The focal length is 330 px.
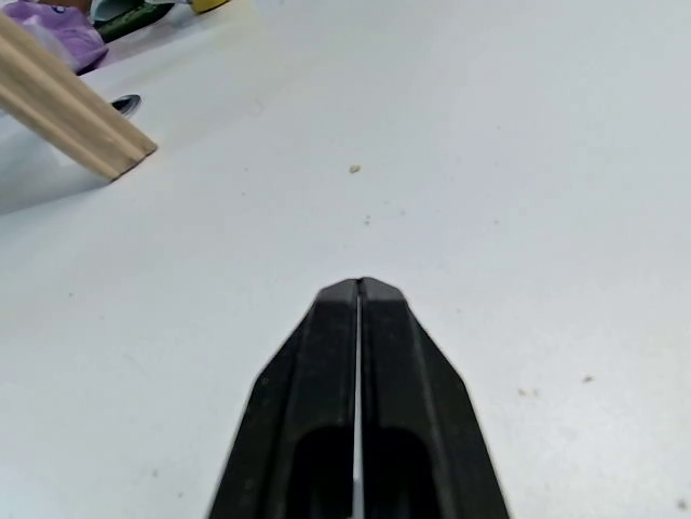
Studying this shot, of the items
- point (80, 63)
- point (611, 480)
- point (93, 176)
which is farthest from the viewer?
point (80, 63)

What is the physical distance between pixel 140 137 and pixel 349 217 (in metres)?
0.169

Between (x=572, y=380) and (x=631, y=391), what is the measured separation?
0.040 feet

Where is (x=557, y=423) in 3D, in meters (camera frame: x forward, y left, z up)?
(0.078, -0.050, -0.035)

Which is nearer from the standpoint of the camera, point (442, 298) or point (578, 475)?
point (578, 475)

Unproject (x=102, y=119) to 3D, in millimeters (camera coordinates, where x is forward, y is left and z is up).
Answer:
(196, 149, 94)

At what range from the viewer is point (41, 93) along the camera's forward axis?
6.76 inches

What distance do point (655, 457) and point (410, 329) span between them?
0.058m

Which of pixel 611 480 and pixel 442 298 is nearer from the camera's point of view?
pixel 611 480

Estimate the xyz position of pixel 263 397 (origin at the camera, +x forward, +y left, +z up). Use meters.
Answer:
(0.061, 0.016, -0.023)

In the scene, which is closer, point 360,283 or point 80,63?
point 360,283

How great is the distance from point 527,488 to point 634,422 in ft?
0.096

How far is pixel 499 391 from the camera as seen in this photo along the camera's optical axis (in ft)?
0.277

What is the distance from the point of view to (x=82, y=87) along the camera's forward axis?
18.5 centimetres

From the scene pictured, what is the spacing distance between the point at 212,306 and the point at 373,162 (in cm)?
9.4

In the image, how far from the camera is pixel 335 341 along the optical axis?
6.9 centimetres

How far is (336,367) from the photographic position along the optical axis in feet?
0.209

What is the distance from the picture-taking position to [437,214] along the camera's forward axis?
4.82 inches

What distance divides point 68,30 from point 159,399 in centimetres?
50.2

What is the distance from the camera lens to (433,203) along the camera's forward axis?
126mm

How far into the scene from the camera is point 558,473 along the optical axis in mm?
72

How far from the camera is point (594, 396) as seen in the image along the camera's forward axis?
3.13 inches

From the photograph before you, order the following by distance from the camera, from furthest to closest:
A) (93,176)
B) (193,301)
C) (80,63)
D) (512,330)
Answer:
(80,63)
(93,176)
(193,301)
(512,330)
